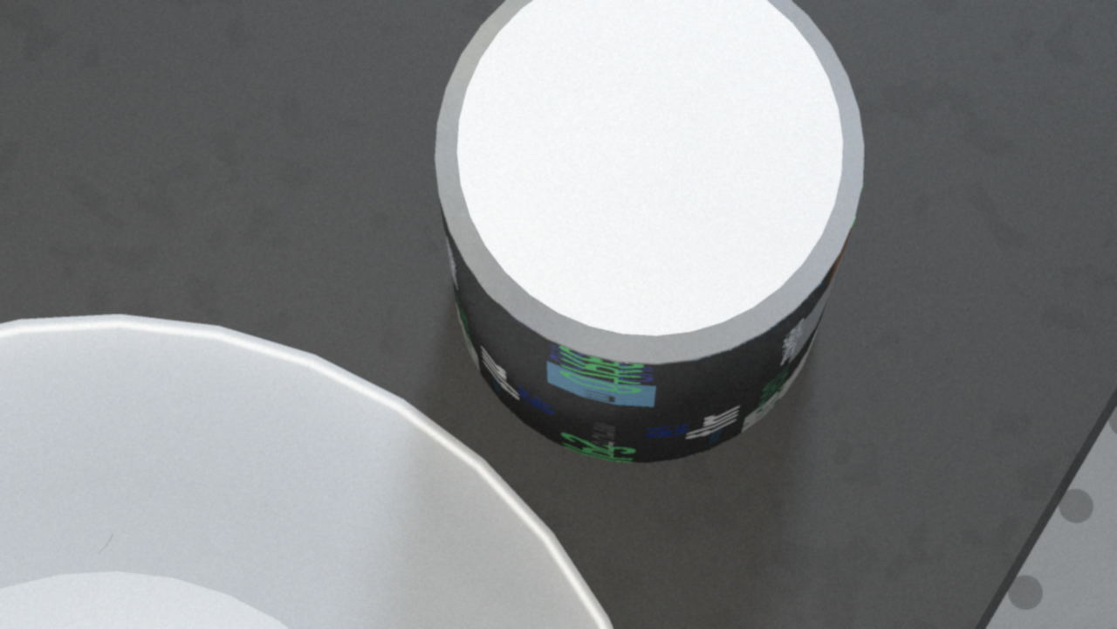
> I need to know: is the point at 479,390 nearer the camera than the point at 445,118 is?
no
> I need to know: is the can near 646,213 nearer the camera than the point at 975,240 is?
yes
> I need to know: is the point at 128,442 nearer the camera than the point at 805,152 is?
no
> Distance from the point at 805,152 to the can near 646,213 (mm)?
29
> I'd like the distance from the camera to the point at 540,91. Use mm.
578
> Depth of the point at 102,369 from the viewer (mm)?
660
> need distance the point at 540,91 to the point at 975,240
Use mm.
140
